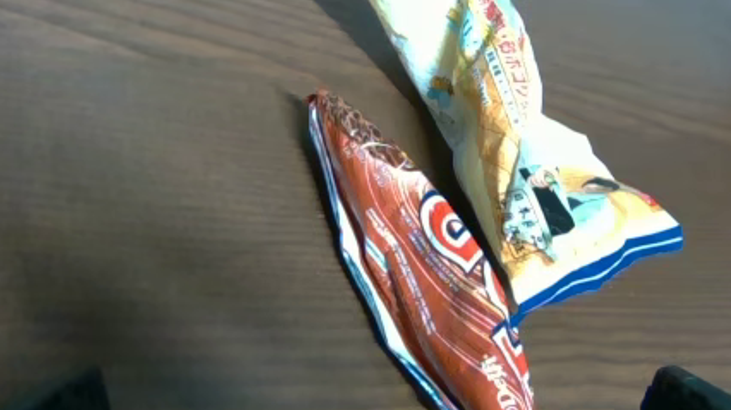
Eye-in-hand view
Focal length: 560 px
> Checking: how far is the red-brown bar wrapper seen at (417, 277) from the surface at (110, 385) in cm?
The distance is about 11.2 cm.
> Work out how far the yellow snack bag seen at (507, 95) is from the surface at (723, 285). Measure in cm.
Close to 20.2 cm.
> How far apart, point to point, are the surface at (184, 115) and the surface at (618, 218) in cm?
approx 20.1 cm
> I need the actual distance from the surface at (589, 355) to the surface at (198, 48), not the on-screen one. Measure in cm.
It's about 23.8 cm.
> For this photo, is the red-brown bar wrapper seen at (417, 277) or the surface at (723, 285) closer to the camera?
The red-brown bar wrapper seen at (417, 277) is nearer the lens.
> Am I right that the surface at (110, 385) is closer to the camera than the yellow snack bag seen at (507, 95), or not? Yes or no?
Yes
